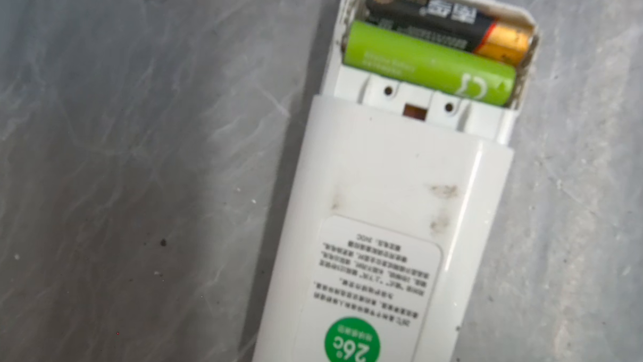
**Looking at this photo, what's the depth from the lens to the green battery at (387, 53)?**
9.1 cm

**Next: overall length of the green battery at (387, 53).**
4.3 cm

